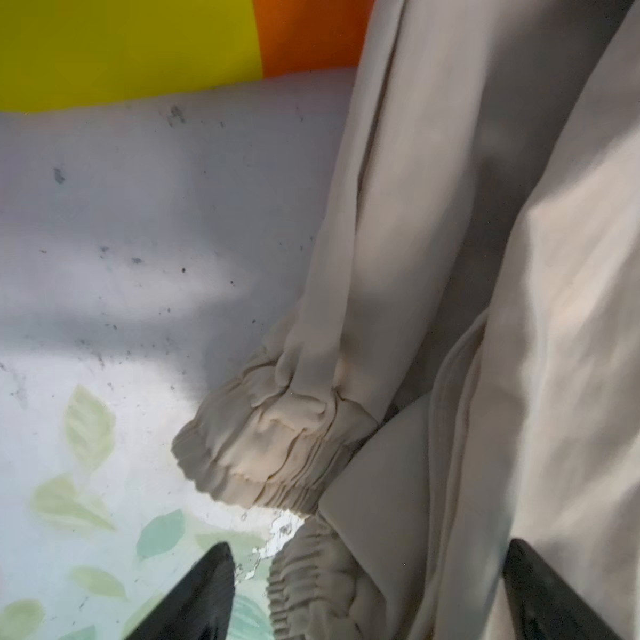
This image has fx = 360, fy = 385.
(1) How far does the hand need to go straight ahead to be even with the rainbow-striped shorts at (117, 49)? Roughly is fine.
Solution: 4 centimeters
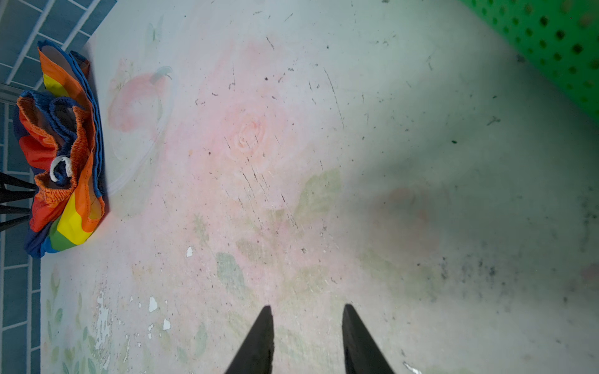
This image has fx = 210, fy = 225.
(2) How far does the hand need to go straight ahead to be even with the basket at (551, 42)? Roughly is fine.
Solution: 5 centimeters
